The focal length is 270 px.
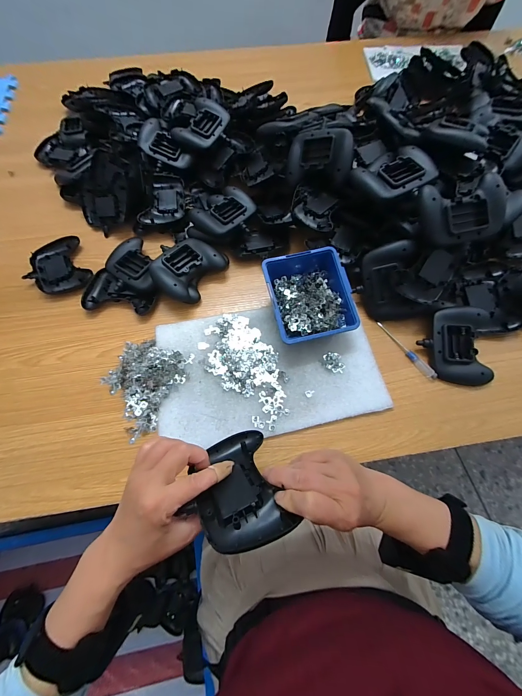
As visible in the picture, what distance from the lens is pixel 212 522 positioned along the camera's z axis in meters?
0.241

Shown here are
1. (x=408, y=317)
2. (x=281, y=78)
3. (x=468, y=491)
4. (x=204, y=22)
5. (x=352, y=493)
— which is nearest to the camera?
(x=352, y=493)

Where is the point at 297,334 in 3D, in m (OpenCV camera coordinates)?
(0.058, -0.021, 0.431)

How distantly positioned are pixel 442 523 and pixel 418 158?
496mm

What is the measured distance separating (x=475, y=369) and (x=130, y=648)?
45.67 inches

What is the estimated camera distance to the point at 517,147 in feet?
1.459

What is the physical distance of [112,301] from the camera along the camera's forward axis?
474mm

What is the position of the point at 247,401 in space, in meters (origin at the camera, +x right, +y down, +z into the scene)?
(-0.020, 0.080, 0.400)

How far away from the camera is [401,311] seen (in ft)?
1.464

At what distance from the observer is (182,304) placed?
470 millimetres

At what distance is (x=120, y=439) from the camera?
1.267ft

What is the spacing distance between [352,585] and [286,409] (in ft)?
0.715

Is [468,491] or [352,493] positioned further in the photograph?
[468,491]

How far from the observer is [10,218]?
0.578 m

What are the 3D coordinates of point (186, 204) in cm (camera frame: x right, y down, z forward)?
(-14.9, -28.7, 54.2)

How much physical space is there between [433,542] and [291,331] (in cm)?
29.7

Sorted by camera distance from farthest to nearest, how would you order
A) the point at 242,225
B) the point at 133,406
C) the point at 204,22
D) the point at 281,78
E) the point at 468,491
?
the point at 204,22 > the point at 468,491 > the point at 281,78 > the point at 242,225 > the point at 133,406

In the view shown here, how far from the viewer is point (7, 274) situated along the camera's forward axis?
0.509m

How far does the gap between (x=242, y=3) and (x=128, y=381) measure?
1.749 meters

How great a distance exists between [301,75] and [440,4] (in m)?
0.420

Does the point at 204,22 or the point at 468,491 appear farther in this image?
the point at 204,22

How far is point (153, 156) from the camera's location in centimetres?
54.2

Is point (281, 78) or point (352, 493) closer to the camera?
point (352, 493)
